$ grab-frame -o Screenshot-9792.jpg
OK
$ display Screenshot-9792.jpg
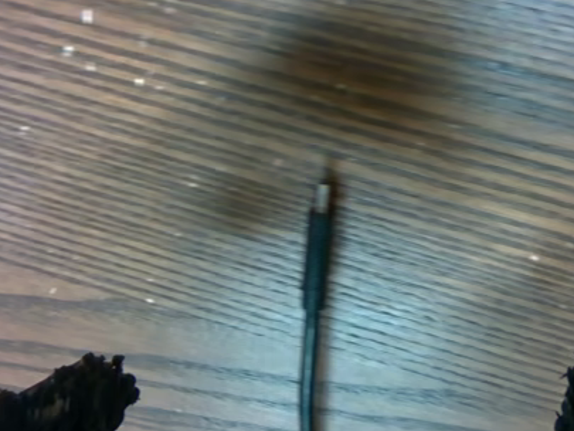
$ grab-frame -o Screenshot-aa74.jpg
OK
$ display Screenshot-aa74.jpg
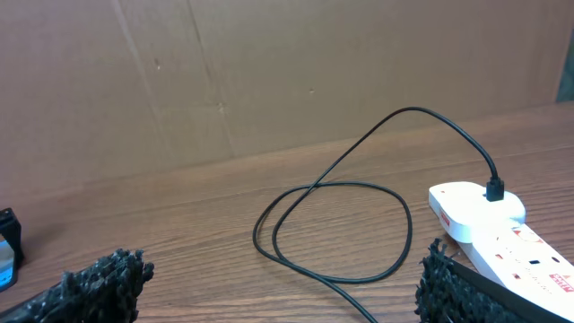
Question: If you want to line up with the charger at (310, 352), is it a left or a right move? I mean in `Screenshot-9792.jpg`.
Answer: left

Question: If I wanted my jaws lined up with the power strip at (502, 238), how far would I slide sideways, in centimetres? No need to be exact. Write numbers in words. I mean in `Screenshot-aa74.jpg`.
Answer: right twenty-one centimetres

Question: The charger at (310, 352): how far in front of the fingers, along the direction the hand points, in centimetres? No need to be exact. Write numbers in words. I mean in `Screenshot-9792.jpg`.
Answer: four centimetres

